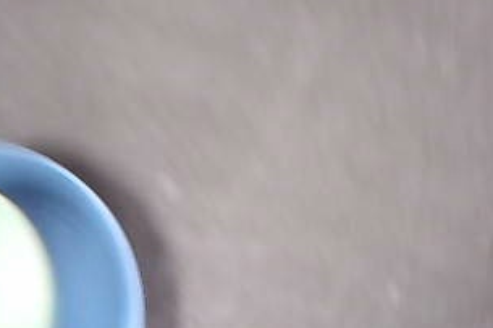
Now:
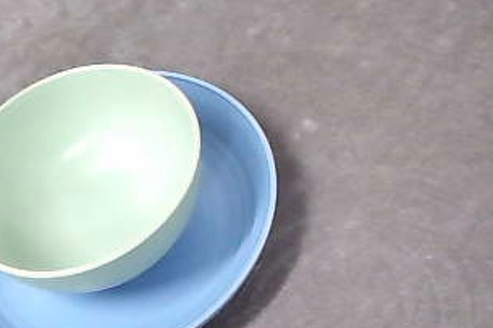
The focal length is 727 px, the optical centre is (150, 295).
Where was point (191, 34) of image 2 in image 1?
[30, 69]
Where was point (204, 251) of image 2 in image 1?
out of view
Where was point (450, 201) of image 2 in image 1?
[320, 280]
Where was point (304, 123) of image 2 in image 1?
[166, 187]
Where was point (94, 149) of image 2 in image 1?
out of view
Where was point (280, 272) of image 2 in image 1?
out of view
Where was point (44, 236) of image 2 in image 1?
out of view
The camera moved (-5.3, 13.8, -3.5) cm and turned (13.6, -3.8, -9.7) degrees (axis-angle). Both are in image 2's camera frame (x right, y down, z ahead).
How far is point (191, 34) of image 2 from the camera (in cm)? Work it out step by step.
In image 1: (30, 69)
Lens distortion: small
With the camera's turn undone = (30, 69) rotated by (-13.6, 3.8, 9.7) degrees = (107, 237)
Shift in y = 237 − 34 = 203 px
Pixels from centre = 237 − 295 = -58 px
Depth = (focal length × move down − pixels from centre × move ahead) ÷ shift = (727 × 13.8 − (-58) × (-3.5)) ÷ 203 = (10032.6 − 203) ÷ 203 = 9829.6 ÷ 203 = 48.4 cm
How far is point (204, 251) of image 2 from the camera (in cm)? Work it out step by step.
In image 1: out of view, so can't triangulate
Depth ≈ 39.0 cm
